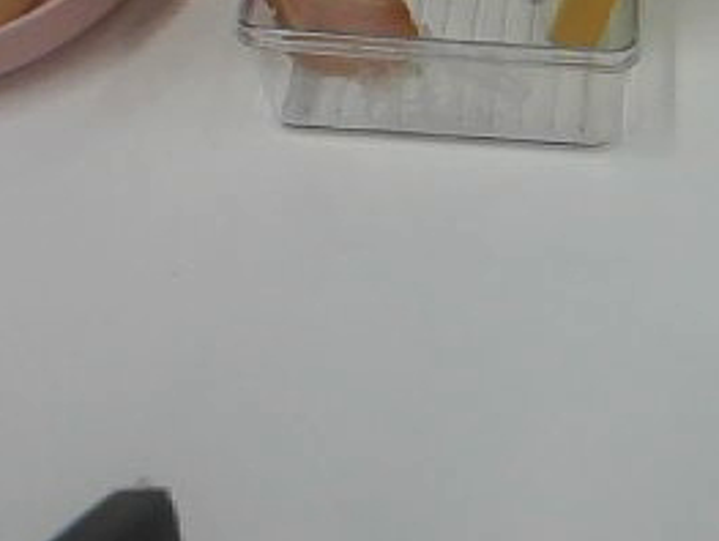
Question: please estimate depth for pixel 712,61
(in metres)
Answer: About 0.487 m

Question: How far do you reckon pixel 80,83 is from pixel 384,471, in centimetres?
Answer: About 19.7 cm

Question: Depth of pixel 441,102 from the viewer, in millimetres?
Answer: About 463 mm

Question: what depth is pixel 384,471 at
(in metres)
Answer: About 0.397 m

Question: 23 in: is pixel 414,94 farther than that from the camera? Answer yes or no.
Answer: No

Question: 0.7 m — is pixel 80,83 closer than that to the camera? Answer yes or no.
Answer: Yes

